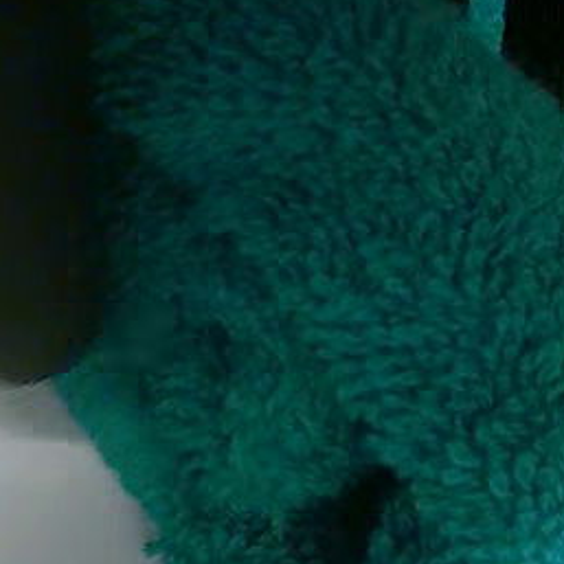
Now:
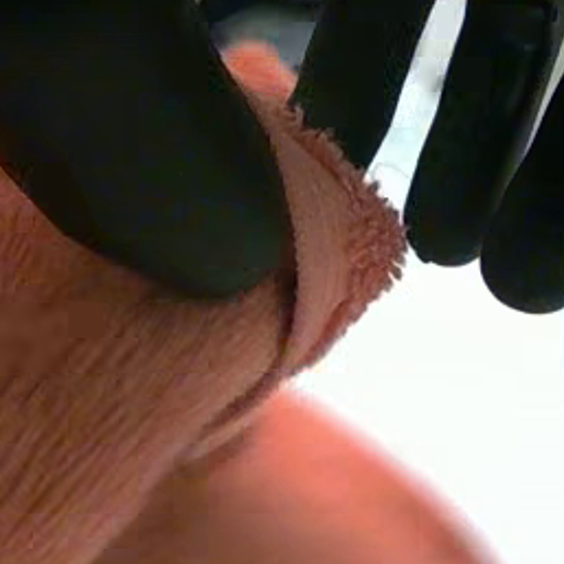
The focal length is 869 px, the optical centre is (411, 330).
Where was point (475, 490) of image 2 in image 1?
out of view
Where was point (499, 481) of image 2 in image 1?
out of view
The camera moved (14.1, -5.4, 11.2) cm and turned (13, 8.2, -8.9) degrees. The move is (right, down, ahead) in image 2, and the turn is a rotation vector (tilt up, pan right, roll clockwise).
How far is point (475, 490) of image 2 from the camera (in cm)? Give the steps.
In image 1: out of view, so can't triangulate
Estimated depth ~ 37.7 cm
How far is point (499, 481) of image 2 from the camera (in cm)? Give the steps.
In image 1: out of view, so can't triangulate
Estimated depth ~ 40.1 cm
